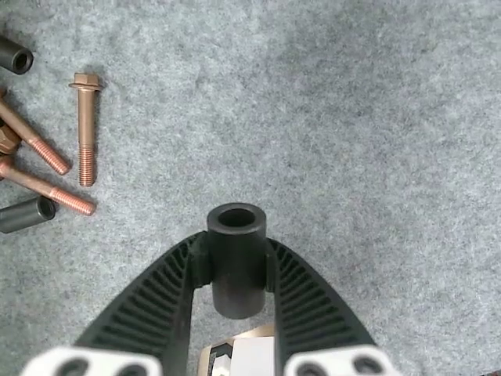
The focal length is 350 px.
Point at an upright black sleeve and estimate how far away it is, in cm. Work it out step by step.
Position in the image: (237, 274)
Endpoints: (236, 203), (236, 319)
Span in the image = 319 - 203 = 116 px
Physical span: about 4.3 cm
Distance from the camera = focal length * physical span / span in the image = 350 * 4.3 / 116 = 13.0 cm
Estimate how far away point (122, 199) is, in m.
0.25
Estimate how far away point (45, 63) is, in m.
0.24
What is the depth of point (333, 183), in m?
0.24
